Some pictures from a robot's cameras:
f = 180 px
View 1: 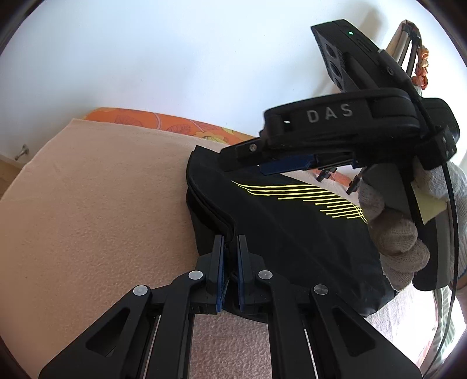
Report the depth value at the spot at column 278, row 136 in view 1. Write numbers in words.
seven centimetres
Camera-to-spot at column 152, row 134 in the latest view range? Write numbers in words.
twenty-six centimetres
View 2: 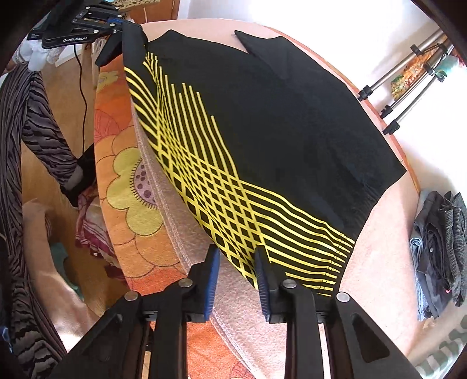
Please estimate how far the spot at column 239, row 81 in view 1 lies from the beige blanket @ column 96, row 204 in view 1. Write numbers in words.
thirty-one centimetres
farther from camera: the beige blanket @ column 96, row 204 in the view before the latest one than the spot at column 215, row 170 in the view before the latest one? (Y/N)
N
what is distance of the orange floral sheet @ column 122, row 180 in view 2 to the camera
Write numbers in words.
thirteen centimetres
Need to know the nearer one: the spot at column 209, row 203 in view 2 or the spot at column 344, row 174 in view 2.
the spot at column 209, row 203 in view 2
